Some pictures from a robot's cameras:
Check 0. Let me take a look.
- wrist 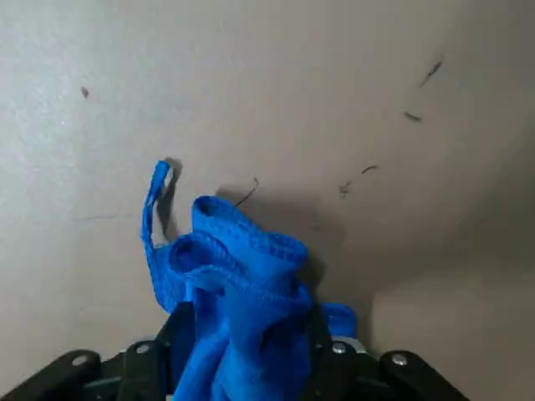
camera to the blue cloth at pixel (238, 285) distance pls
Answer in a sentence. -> The distance between the camera and the blue cloth at pixel (238, 285) comes out to 0.124 metres.
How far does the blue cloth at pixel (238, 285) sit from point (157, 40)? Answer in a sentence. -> distance from point (157, 40) to the blue cloth at pixel (238, 285) is roughly 0.105 metres
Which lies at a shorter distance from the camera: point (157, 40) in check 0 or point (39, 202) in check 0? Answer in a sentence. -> Between point (157, 40) in check 0 and point (39, 202) in check 0, the one more in the foreground is point (157, 40) in check 0.
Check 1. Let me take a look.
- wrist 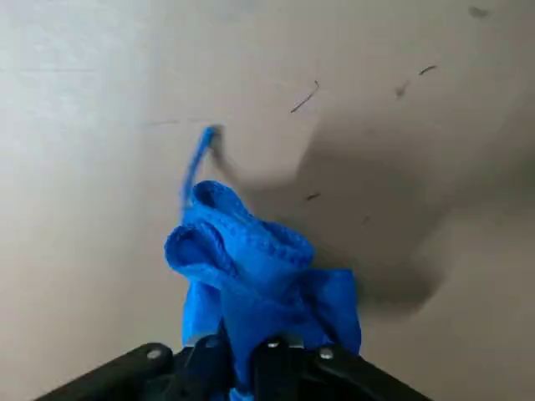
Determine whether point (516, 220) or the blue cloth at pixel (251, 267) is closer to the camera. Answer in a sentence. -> Between point (516, 220) and the blue cloth at pixel (251, 267), the one more in the foreground is the blue cloth at pixel (251, 267).
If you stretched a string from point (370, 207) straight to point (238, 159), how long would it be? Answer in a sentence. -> The actual distance between point (370, 207) and point (238, 159) is close to 0.086 metres.
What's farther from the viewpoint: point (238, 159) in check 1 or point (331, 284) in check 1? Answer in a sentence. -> When point (238, 159) in check 1 and point (331, 284) in check 1 are compared by camera distance, the farther is point (238, 159) in check 1.
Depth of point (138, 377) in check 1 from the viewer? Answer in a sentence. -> In camera coordinates, point (138, 377) in check 1 has a depth of 0.093 metres.
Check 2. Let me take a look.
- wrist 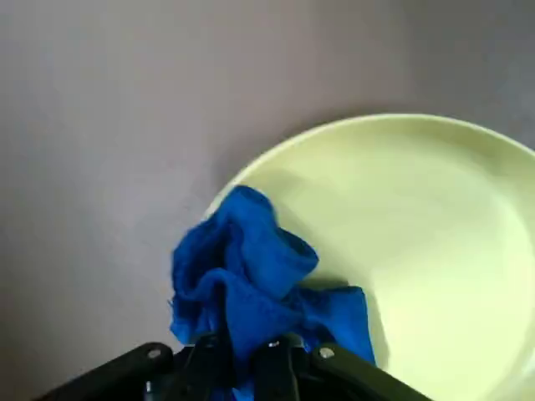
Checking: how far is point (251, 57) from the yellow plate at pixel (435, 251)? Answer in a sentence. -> Going straight from point (251, 57) to the yellow plate at pixel (435, 251) covers 0.123 metres.
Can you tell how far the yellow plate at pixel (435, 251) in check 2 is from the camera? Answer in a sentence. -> The photo places the yellow plate at pixel (435, 251) in check 2 at a depth of 0.153 metres.
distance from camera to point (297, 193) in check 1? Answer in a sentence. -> In camera coordinates, point (297, 193) in check 1 has a depth of 0.199 metres.
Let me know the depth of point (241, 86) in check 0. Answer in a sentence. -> The estimated depth of point (241, 86) in check 0 from the camera is 0.137 metres.
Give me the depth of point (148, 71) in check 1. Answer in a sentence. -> Seen from the camera, point (148, 71) in check 1 lies at a depth of 0.176 metres.
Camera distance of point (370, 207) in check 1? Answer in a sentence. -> Along the camera's viewing axis, point (370, 207) in check 1 is 0.199 metres out.
